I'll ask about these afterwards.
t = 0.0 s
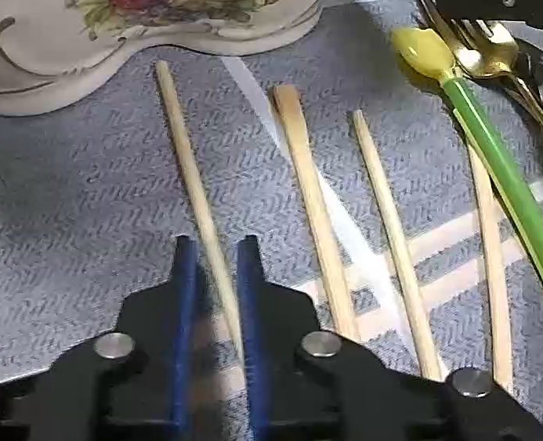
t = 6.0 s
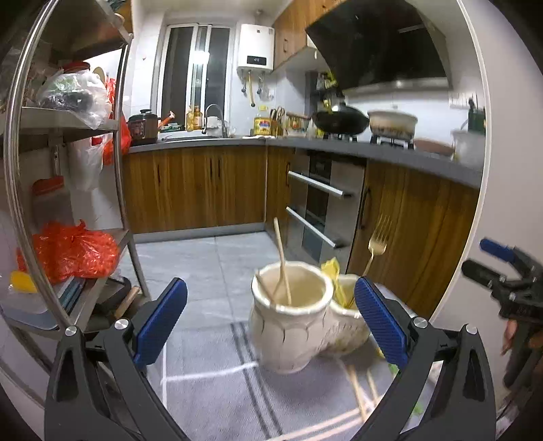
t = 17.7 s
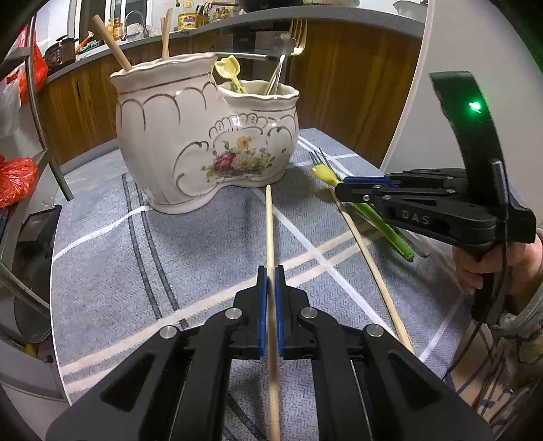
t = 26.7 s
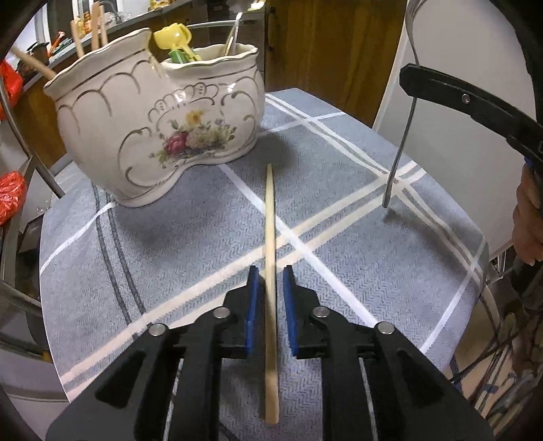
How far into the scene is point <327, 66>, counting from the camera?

~14.5 inches

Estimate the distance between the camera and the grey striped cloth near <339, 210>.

~6.2 inches

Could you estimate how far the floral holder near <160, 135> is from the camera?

~4.6 inches

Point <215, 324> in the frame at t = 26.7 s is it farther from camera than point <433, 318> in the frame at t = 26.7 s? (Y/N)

N

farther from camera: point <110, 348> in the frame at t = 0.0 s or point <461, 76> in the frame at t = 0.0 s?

point <461, 76> in the frame at t = 0.0 s

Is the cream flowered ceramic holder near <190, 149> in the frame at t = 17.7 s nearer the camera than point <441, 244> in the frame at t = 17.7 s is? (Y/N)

Y

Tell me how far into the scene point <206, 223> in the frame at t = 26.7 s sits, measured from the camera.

~5.9 inches

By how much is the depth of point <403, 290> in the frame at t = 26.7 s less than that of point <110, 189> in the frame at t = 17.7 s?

2.8 inches

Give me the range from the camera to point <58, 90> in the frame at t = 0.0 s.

~5.7 inches

